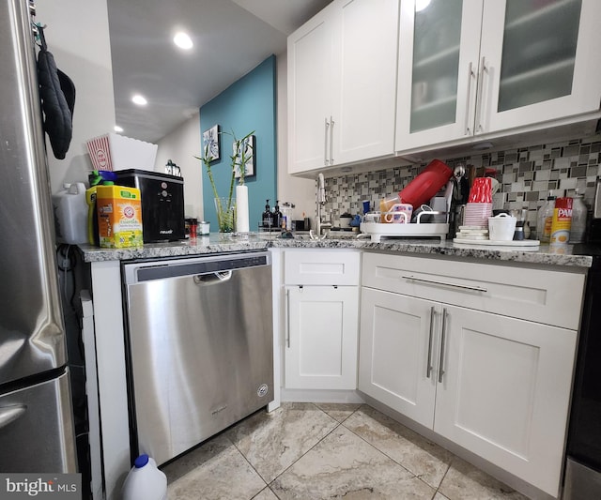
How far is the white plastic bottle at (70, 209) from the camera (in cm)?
98.5
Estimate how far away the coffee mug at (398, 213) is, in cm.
129.5
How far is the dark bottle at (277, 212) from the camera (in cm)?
202.1
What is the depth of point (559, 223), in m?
1.049
